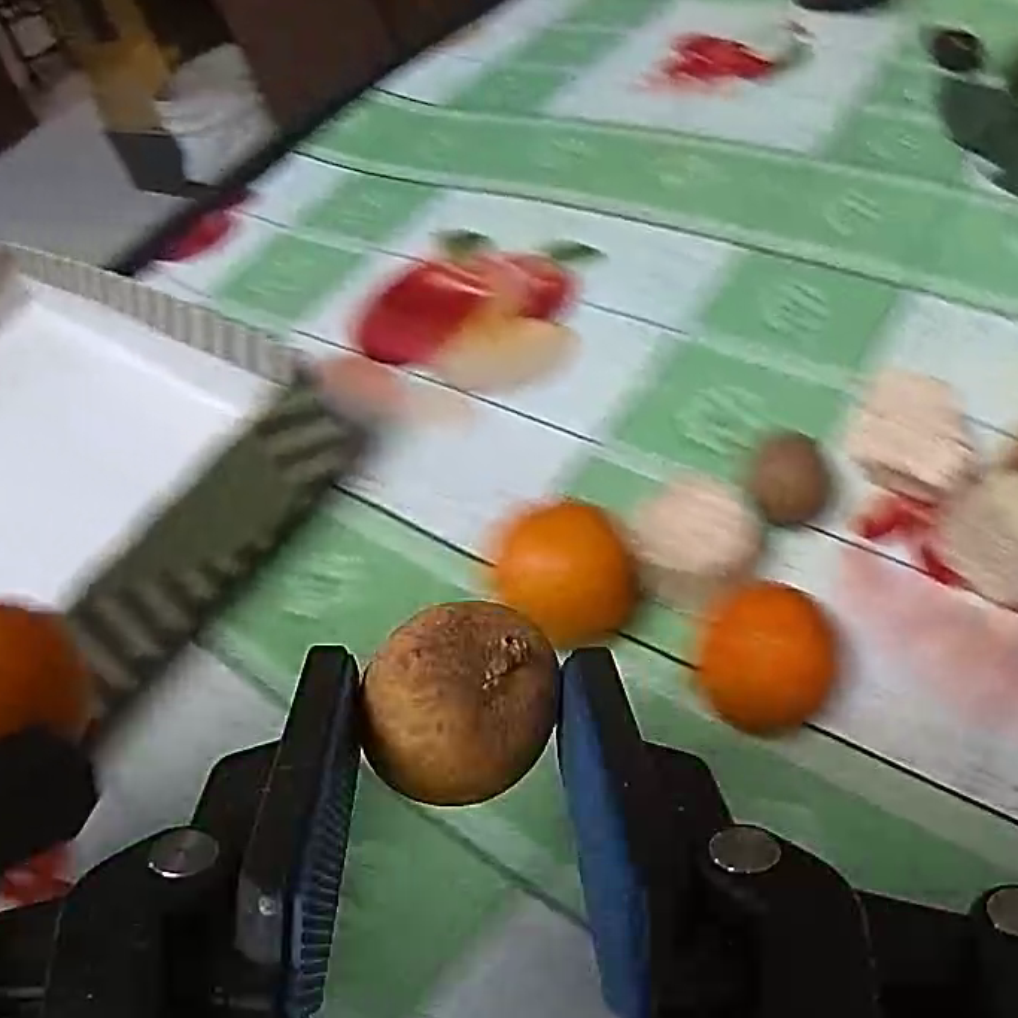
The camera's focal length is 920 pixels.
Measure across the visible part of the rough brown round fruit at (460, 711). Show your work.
Physical span ≈ 2.7 cm
Opposite edges: (460, 602), (460, 807)
Apparent span = 807 - 602 = 205 px
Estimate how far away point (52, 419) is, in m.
0.329
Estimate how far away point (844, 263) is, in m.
0.271
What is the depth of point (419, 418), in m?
0.283
